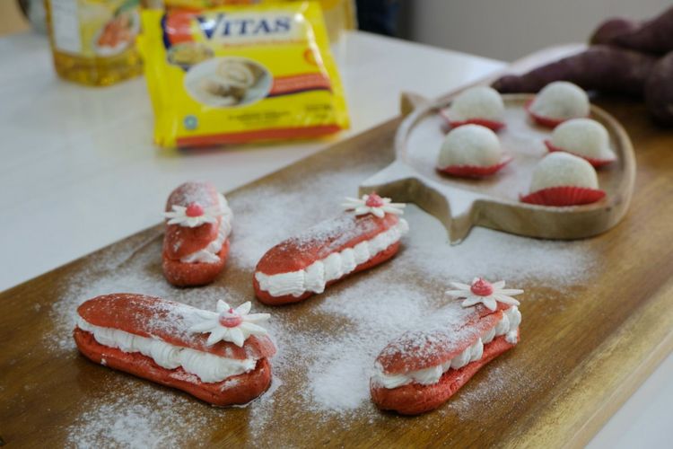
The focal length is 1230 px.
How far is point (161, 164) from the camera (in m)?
0.946
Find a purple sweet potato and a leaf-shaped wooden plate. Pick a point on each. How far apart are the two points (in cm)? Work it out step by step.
Purple sweet potato: pixel (588, 72), depth ≈ 103.2 cm
Leaf-shaped wooden plate: pixel (505, 183), depth ≈ 87.4 cm
Offset in the image plane ≈ 13.4 cm
Depth offset = 103.2 - 87.4 = 15.8 cm
Straight-line distance = √(offset in the image plane² + depth offset²) = √(13.4² + 15.8²) = 20.7 cm
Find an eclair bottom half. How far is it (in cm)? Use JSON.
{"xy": [178, 376], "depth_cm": 67.3}
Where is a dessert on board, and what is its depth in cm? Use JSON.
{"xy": [179, 345], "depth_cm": 67.0}
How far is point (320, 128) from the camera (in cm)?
97.9
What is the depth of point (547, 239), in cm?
83.0
